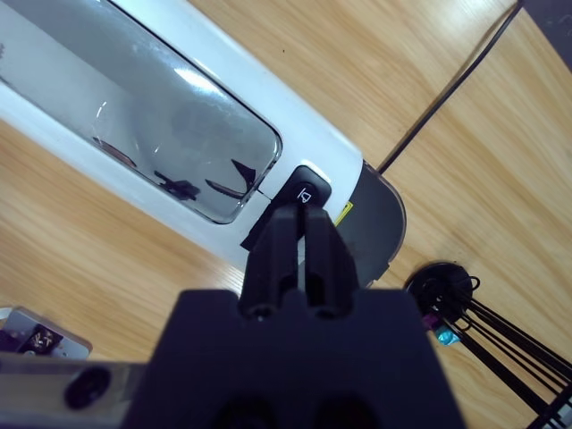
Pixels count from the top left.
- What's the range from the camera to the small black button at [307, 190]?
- 11.9 centimeters
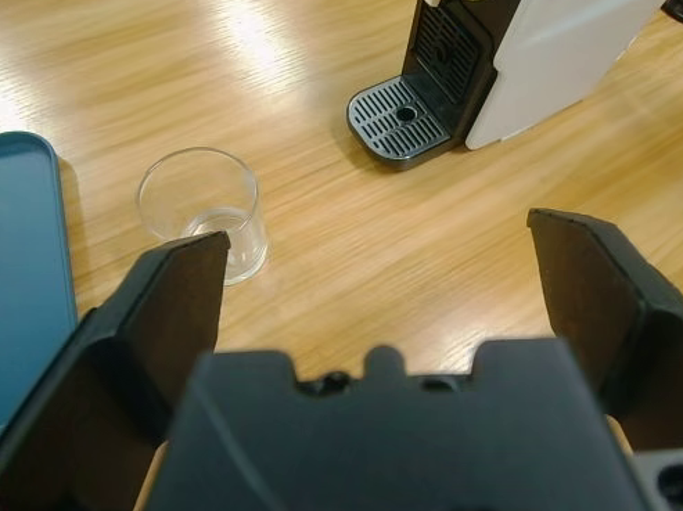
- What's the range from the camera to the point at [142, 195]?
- 26.6 centimeters
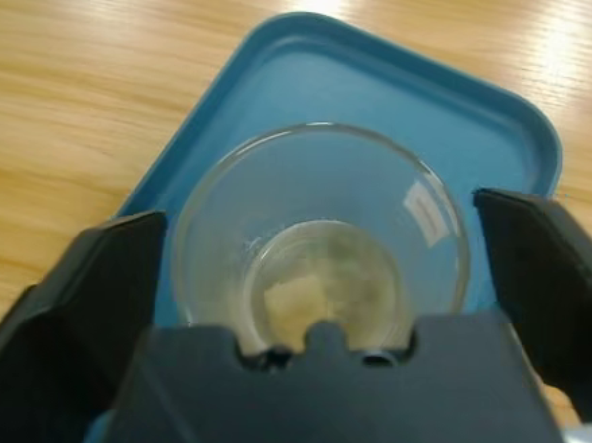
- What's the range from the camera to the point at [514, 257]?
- 9.6 centimeters
